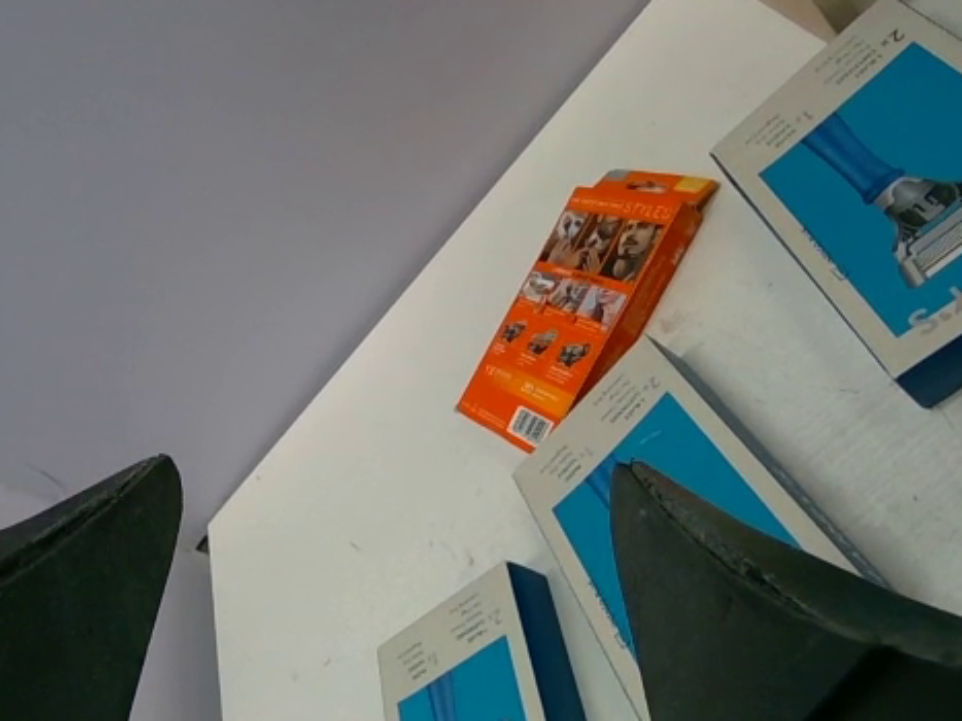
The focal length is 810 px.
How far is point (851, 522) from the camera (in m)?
0.348
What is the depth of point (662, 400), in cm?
41.1
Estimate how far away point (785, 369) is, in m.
0.402
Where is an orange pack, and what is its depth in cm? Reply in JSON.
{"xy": [596, 283], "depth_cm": 49.5}
